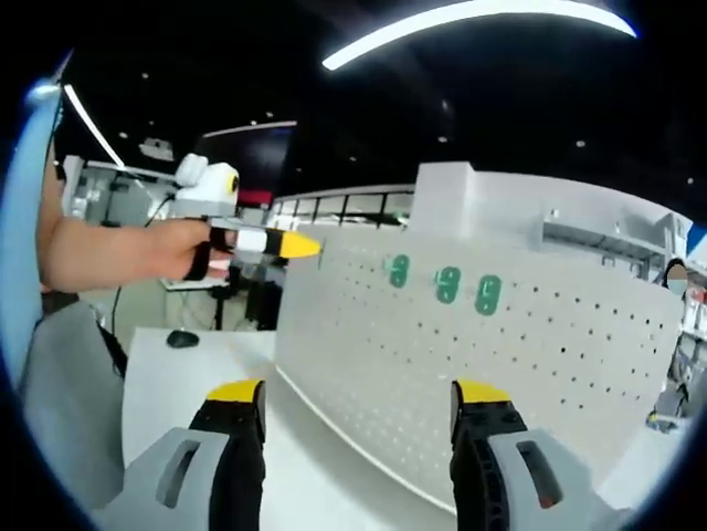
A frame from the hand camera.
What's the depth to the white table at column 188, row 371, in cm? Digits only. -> 38.8
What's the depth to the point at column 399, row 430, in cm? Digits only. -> 28.1
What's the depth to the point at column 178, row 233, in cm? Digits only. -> 19.9
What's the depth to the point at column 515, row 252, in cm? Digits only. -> 21.1
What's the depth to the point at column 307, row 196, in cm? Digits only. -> 528.0
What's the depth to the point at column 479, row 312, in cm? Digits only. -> 23.4
